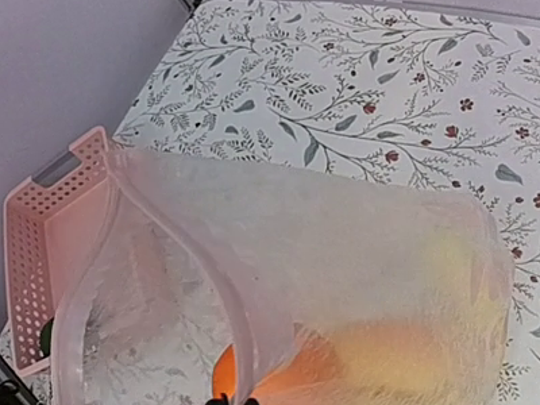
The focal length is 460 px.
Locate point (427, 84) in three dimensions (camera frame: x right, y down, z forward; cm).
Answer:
(19.1, -13.9, 52.0)

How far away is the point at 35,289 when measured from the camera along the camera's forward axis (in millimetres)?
576

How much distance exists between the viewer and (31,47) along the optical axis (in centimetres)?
59.8

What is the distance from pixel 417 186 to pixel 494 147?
0.096m

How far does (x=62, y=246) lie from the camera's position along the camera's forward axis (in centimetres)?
63.7

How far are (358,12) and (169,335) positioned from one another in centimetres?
49.9

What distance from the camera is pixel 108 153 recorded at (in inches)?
22.70

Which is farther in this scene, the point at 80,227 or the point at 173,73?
the point at 173,73

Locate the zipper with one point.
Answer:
(227, 288)

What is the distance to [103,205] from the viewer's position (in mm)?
637

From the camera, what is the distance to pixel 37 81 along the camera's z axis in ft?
2.044

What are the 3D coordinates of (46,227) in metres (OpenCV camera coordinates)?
(-0.352, 0.042, 0.668)

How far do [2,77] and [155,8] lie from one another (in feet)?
1.057

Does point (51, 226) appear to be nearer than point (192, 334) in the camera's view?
No

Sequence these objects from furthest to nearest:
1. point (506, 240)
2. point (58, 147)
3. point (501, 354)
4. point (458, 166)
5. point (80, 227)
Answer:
point (58, 147) → point (80, 227) → point (458, 166) → point (506, 240) → point (501, 354)

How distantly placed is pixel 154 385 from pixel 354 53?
481 mm

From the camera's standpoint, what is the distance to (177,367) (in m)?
0.480

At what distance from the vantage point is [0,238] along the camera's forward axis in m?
0.639
